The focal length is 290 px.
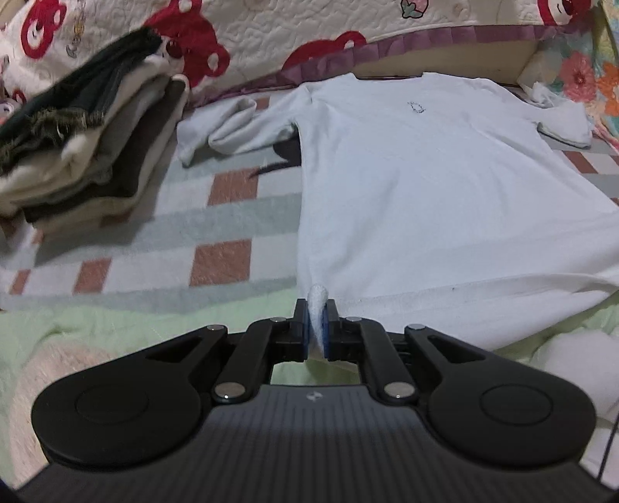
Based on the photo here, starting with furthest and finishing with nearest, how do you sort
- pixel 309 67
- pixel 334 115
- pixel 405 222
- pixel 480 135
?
1. pixel 309 67
2. pixel 334 115
3. pixel 480 135
4. pixel 405 222

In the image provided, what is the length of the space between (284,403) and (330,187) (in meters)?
0.296

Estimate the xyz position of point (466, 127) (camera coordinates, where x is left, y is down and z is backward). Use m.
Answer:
(-0.252, -0.189, -0.405)

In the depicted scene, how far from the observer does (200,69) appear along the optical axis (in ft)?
1.748

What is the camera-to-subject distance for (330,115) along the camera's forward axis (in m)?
0.454

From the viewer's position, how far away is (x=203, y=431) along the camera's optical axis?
0.046 m

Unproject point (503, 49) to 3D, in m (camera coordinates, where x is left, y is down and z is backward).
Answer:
(-0.469, -0.479, -0.483)

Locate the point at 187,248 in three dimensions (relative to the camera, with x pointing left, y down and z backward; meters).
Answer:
(0.147, 0.006, -0.319)

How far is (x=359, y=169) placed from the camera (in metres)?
0.355

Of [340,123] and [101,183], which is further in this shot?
[340,123]

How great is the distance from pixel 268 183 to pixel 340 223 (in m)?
0.129

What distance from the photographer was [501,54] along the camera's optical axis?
1.631 feet

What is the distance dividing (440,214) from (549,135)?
1.277 ft

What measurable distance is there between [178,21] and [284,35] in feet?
0.785

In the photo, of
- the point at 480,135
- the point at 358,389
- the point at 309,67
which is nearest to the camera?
the point at 358,389

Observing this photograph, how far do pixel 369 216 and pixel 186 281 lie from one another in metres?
0.207

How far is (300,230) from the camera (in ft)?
0.955

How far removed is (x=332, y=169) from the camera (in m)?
0.359

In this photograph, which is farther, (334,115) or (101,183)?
(334,115)

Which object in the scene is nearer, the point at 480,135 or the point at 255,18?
the point at 480,135

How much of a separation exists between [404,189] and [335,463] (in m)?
0.320

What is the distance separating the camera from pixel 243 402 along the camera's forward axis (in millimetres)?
57

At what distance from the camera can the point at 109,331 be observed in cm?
24.3
